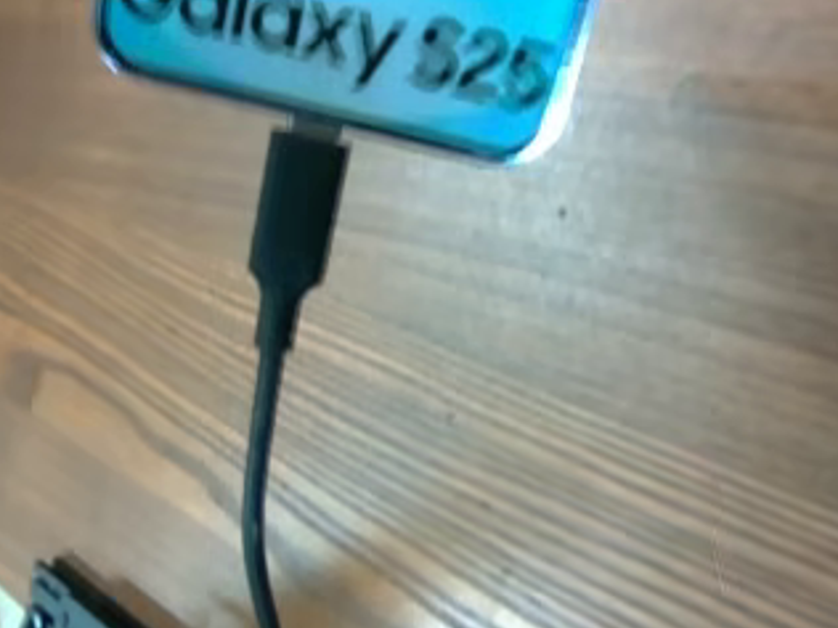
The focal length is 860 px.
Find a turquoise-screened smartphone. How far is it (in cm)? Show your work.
Position in the image: (391, 25)
Edge pixels: (102, 39), (584, 39)
Size in pixels = 584 - 102 = 482 px
Real size ≈ 6.9 cm
Depth = focal length * real size / size in pixels = 860 * 6.9 / 482 = 12.3 cm
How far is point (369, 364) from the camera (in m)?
0.42
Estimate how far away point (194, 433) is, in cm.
50.3
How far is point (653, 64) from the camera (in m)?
0.33
